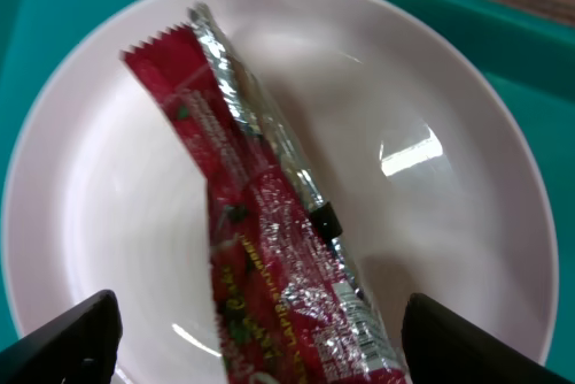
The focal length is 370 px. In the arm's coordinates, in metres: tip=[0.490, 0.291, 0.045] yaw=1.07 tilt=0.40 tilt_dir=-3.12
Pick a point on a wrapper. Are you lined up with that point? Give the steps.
Wrapper: pixel (302, 332)
Where the gripper would land: (276, 277)
Gap right in the image: about 0.008 m
Gap up in the image: about -0.019 m
Image right, in the arm's axes = (cos(yaw), sin(yaw)) = (cos(1.07), sin(1.07)) = (0.480, 0.877)
Image up, in the arm's axes = (-sin(yaw), cos(yaw)) = (-0.877, 0.480)
Move = gap right * image right + gap up * image up = 0.008 * (0.480, 0.877) + (-0.019) * (-0.877, 0.480) = (0.021, -0.002) m
New position = tip + move = (0.490, 0.291) + (0.021, -0.002) = (0.511, 0.289) m
Length of the move = sqrt(0.021^2 + (-0.002)^2) = 0.021 m
Lined up (within 0.02 m)? 0.021 >= 0.02, so no
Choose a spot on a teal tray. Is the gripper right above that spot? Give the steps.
Teal tray: pixel (26, 12)
Where the gripper would land: (276, 277)
Gap right in the image: about -0.115 m
Gap up in the image: about 0.099 m
Image right, in the arm's axes = (cos(yaw), sin(yaw)) = (cos(1.07), sin(1.07)) = (0.480, 0.877)
Image up, in the arm's axes = (-sin(yaw), cos(yaw)) = (-0.877, 0.480)
Move = gap right * image right + gap up * image up = -0.115 * (0.480, 0.877) + 0.099 * (-0.877, 0.480) = (-0.142, -0.053) m
New position = tip + move = (0.490, 0.291) + (-0.142, -0.053) = (0.348, 0.238) m
Length of the move = sqrt((-0.142)^2 + (-0.053)^2) = 0.152 m
Lined up (within 0.02 m)? 0.152 >= 0.02, so no
